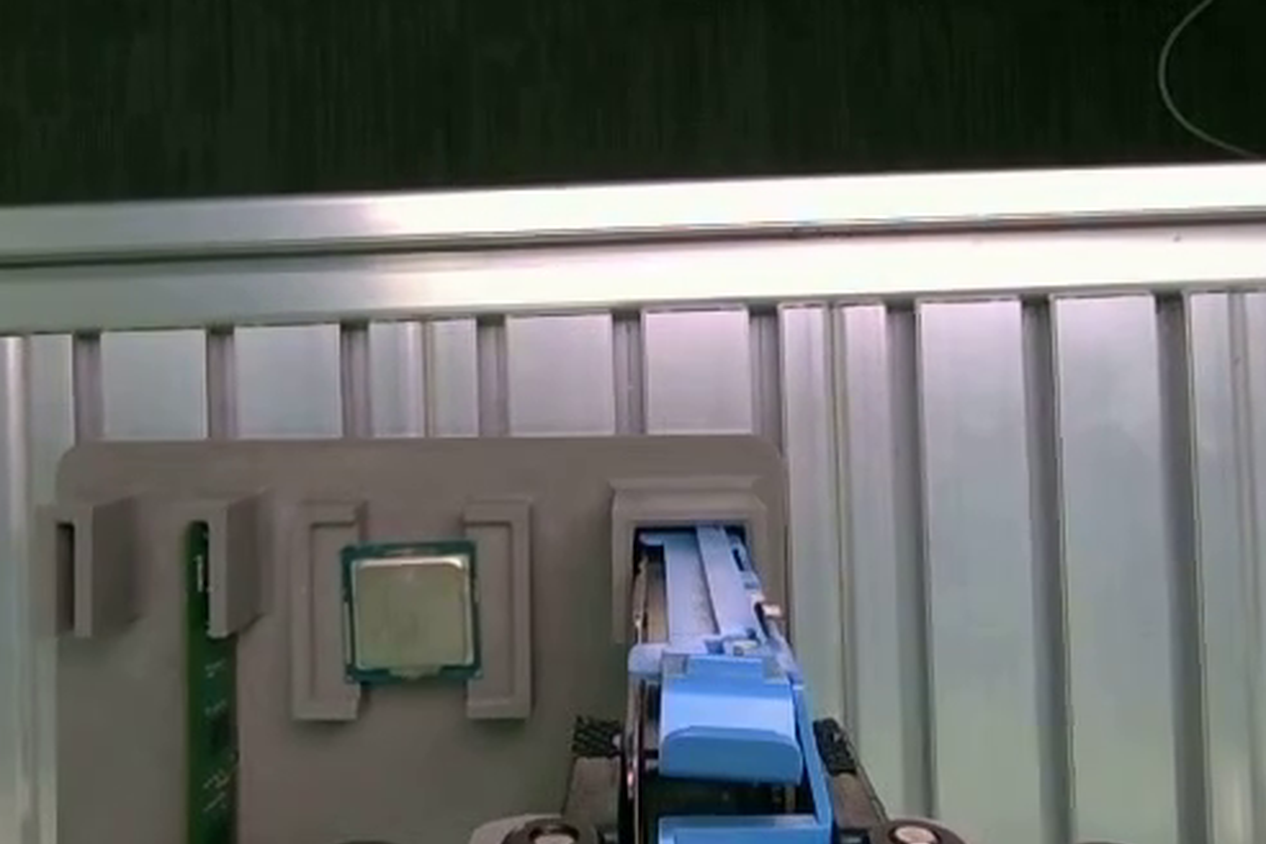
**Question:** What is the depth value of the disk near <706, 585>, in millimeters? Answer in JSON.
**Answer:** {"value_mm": 207}

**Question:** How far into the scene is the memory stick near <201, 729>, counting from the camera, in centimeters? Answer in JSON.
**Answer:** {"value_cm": 26.6}

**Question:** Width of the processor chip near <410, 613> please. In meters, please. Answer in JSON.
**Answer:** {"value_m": 0.036}

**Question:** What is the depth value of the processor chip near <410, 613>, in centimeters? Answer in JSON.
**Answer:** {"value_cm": 27.4}

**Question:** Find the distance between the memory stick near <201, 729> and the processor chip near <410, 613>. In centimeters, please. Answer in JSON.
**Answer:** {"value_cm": 6.1}

